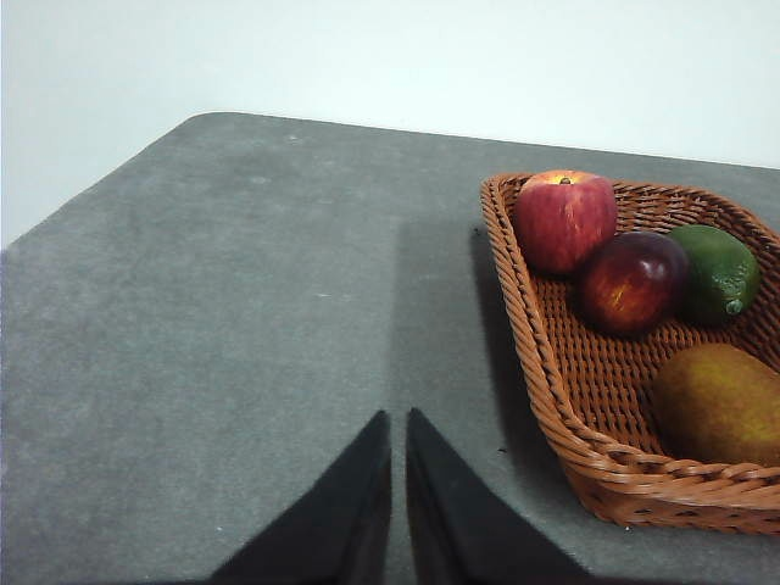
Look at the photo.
Prompt: How far should the jaws open to grab the dark purple-red fruit at (630, 283), in mm?
Response: The dark purple-red fruit at (630, 283) has a width of 69 mm.

Prompt: How much distance separates the camera from the red apple, in mm?
Response: The depth at the red apple is 363 mm.

Prompt: Estimate the real-world distance between the golden fruit at (719, 401) and the green fruit at (719, 273). (Unit: mm)
Response: The actual distance between the golden fruit and the green fruit at (719, 273) is close to 122 mm.

